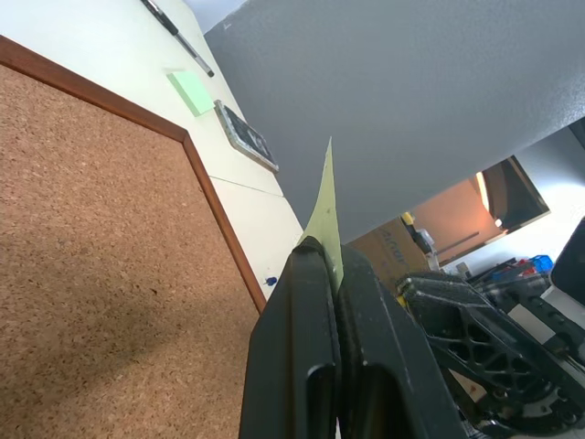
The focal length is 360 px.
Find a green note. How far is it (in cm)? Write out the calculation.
Location: (186, 82)
Edges: (179, 71), (206, 111)
Span in pixels = √((206 - 179)² + (111 - 71)²) = 48 px
True span ≈ 5.4 cm
Distance = focal length × true span / span in pixels = 360 × 5.4 / 48 = 40.5 cm
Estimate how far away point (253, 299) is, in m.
0.28
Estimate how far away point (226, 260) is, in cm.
27.1
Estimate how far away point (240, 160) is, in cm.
49.1
